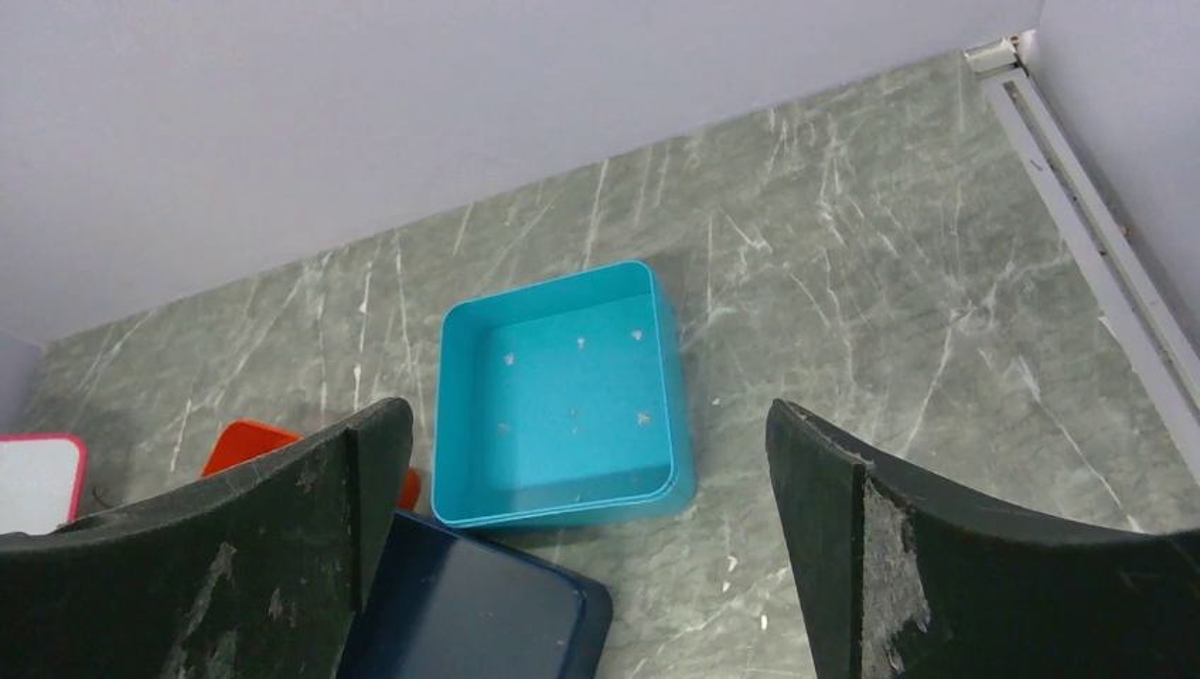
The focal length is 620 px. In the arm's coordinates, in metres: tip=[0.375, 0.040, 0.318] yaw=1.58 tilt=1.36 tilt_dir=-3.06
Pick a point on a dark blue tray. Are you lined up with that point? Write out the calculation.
Dark blue tray: at (477, 611)
Where the gripper would land, going straight down: (751, 565)
Offset right in the image ≈ -0.202 m
Offset up in the image ≈ -0.027 m
Image right, in the arm's axes = (cos(yaw), sin(yaw)) = (cos(1.58), sin(1.58)) = (-0.009, 1.000)
Image up, in the arm's axes = (-sin(yaw), cos(yaw)) = (-1.000, -0.009)
Move = offset right × image right + offset up × image up = -0.202 × (-0.009, 1.000) + (-0.027) × (-1.000, -0.009) = (0.029, -0.202) m
New position = tip + move = (0.375, 0.040) + (0.029, -0.202) = (0.404, -0.162) m
Length of the move = √(0.029² + (-0.202)²) = 0.204 m
Lined up (within 0.02 m)? 0.204 ≥ 0.02, so no
